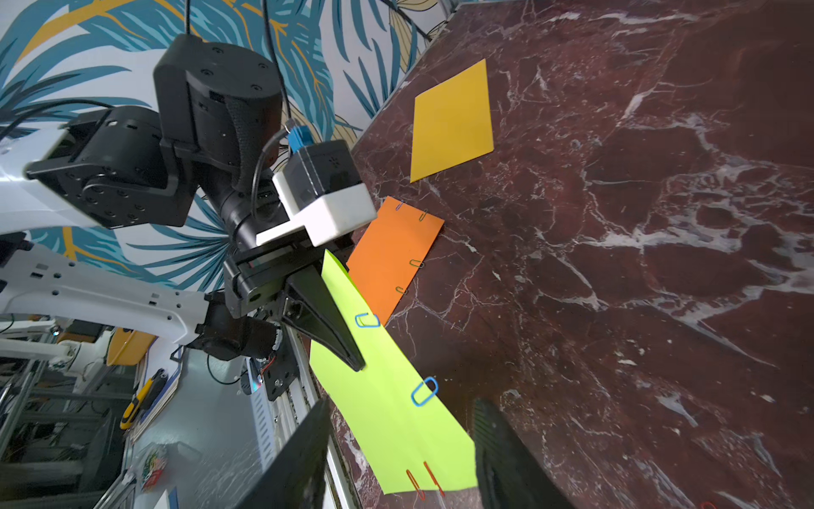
Measured in the wrist cam image, the lime green sheet near (x=405, y=435)'s vertical distance from the end effector's aim line is 10.9 centimeters down.
To line the gripper up with the orange document near (x=386, y=262), it needs to move 2.6 centimeters to the left.
From the viewpoint of this photo, the lime green sheet near (x=405, y=435) is 19.9 centimeters away.
